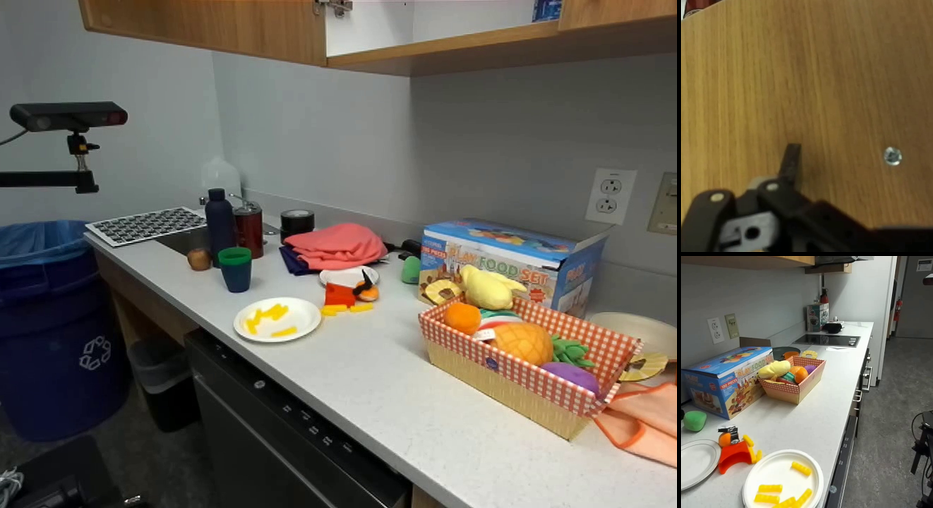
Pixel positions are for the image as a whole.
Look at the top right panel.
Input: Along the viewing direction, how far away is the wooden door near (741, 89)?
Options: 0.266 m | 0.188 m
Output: 0.188 m
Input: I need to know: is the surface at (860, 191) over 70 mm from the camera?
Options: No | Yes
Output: Yes
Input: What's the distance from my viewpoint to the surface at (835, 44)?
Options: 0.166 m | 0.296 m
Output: 0.166 m
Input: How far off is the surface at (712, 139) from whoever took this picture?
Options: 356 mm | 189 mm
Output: 189 mm
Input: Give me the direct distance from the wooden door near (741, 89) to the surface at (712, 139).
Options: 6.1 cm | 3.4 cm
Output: 3.4 cm
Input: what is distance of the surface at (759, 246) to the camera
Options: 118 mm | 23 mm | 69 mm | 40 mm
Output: 118 mm
